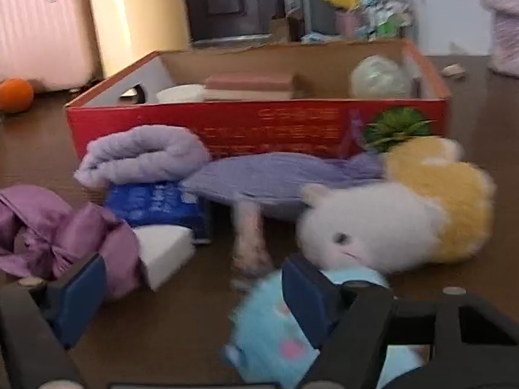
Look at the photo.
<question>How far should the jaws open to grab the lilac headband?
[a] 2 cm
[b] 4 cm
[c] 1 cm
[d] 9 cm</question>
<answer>b</answer>
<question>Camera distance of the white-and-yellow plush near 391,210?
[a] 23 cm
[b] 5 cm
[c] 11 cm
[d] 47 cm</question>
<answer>a</answer>
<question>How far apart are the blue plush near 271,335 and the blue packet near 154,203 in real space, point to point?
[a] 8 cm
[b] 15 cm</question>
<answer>b</answer>
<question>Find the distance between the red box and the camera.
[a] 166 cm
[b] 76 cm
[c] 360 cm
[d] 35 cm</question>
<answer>d</answer>
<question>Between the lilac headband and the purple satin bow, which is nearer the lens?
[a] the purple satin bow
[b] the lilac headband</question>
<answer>a</answer>
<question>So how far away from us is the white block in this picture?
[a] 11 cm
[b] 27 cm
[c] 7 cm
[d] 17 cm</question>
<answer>b</answer>
